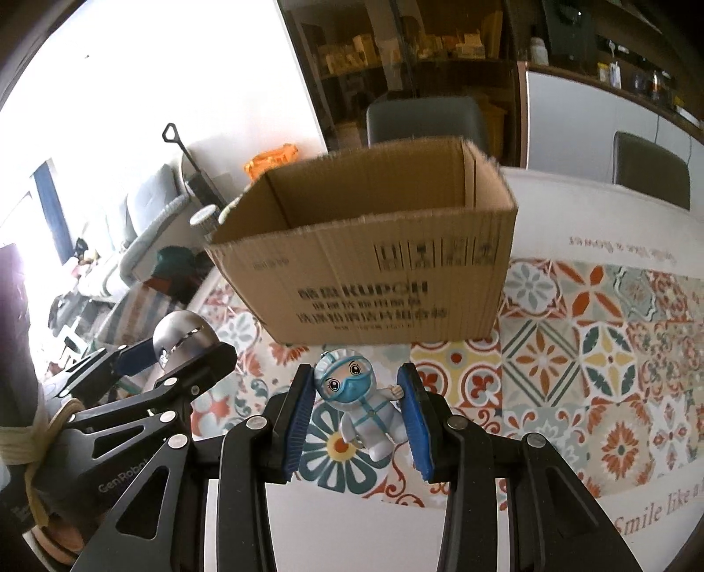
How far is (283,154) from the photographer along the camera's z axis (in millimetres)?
1278

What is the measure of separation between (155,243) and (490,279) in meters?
1.881

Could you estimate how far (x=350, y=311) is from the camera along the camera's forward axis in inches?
9.19

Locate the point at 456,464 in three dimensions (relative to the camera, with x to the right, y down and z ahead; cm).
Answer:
(2.7, 4.4, 6.1)

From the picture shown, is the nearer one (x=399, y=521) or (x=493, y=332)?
(x=399, y=521)

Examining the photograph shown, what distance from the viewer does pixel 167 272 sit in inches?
16.98

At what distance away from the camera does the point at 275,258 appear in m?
0.191

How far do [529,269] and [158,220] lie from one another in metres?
1.948

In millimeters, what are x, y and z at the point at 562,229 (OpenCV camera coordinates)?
(321, -114, 321)

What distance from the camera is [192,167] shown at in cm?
148.3

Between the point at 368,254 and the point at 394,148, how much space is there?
148mm

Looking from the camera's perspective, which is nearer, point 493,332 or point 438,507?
point 438,507

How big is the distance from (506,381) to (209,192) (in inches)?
74.83

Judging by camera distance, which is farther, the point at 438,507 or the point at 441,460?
the point at 438,507

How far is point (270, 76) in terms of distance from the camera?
106.3 centimetres

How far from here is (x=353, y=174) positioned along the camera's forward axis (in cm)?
27.6

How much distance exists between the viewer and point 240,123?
131.7 cm
